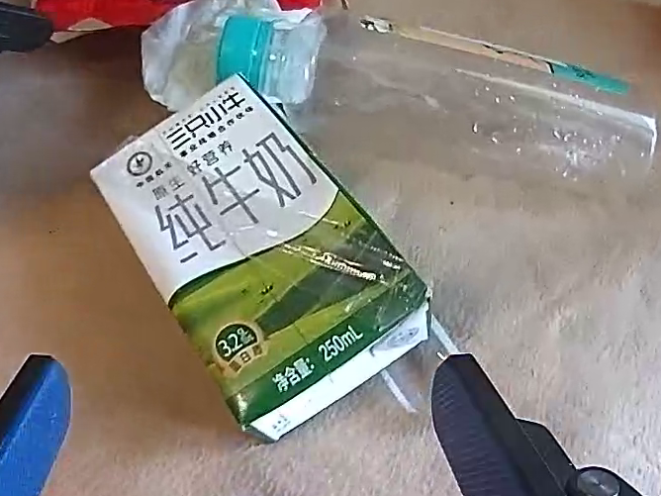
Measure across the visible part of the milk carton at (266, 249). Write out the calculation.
Real size ≈ 6.3 cm
Edges: (171, 312), (349, 195)
Size in the image = sqrt((349 - 171)^2 + (312 - 195)^2) = 213 px
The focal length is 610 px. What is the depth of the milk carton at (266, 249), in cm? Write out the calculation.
Depth = focal length * real size / size in the image = 610 * 6.3 / 213 = 18.0 cm
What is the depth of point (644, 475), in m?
0.17
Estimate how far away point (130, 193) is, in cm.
19.8
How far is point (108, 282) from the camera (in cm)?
23.0
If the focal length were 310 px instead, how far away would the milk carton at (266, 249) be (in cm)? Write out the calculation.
Depth = focal length * real size / size in the image = 310 * 6.3 / 213 = 9.2 cm
